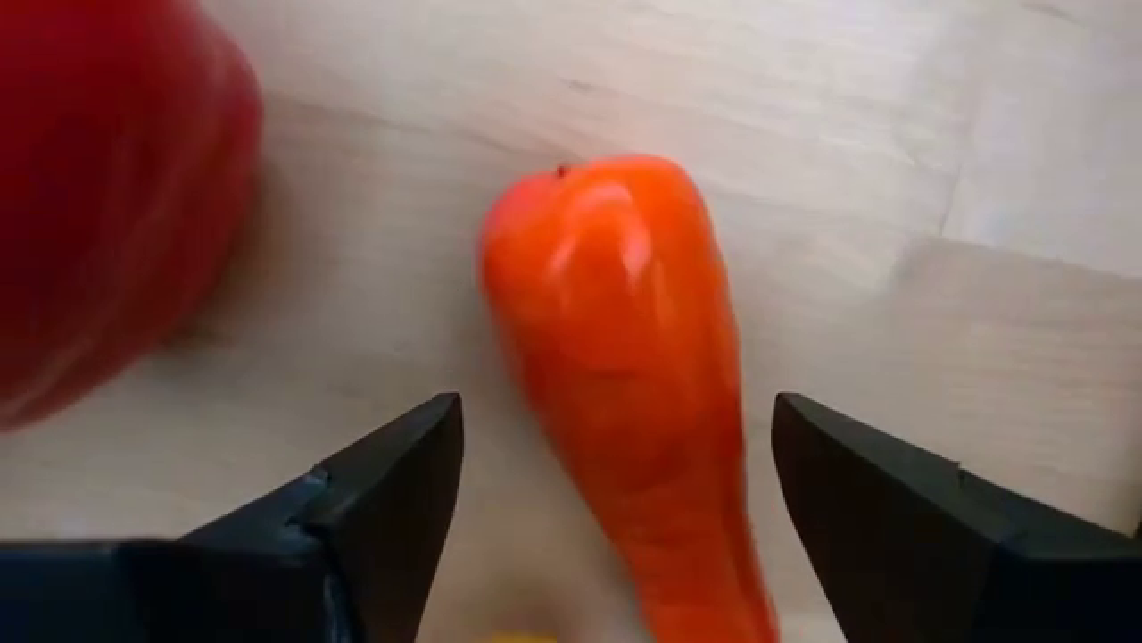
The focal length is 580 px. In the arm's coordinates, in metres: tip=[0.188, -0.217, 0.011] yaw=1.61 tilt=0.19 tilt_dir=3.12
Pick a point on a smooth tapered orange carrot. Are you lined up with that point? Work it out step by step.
Smooth tapered orange carrot: pixel (614, 365)
Where the gripper would land: (625, 422)
Offset right in the picture: about -0.003 m
Offset up in the picture: about 0.012 m
Picture right, in the arm's axes = (cos(yaw), sin(yaw)) = (cos(1.61), sin(1.61)) = (-0.039, 0.999)
Picture up, in the arm's axes = (-sin(yaw), cos(yaw)) = (-0.999, -0.039)
Move = offset right * picture right + offset up * picture up = -0.003 * (-0.039, 0.999) + 0.012 * (-0.999, -0.039) = (-0.012, -0.003) m
Goal = tip + move = (0.188, -0.217) + (-0.012, -0.003) = (0.176, -0.220) m
Length of the move = sqrt((-0.012)^2 + (-0.003)^2) = 0.012 m
Lined up (within 0.02 m)? 0.012 < 0.02, so yes
